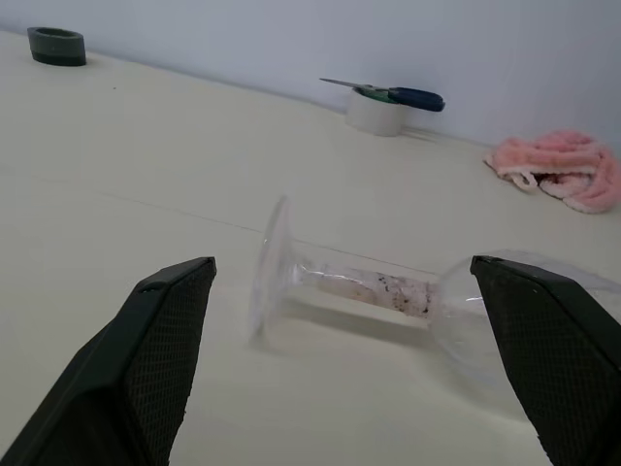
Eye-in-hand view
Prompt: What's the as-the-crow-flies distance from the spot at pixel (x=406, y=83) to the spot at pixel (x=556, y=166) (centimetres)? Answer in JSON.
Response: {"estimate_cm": 23.0}

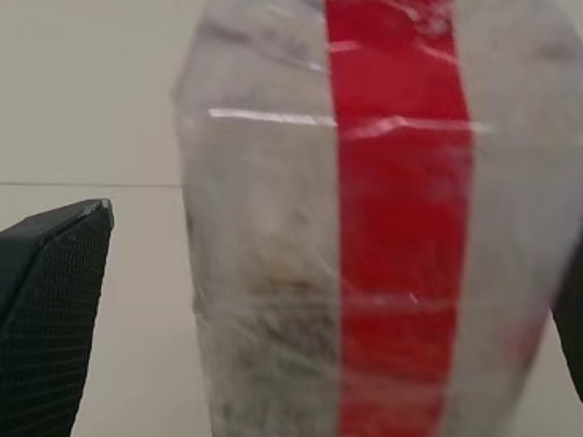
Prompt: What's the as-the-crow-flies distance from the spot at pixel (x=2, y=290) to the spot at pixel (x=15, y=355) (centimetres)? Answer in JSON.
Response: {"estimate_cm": 0.7}

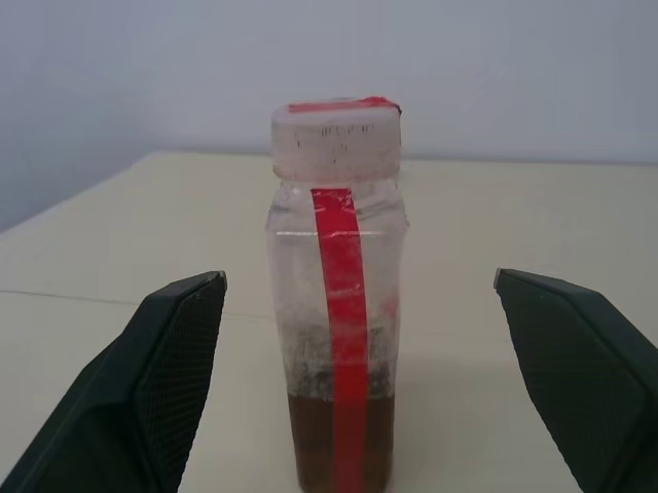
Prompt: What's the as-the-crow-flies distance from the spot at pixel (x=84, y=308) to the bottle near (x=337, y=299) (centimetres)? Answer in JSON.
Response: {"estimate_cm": 25.1}

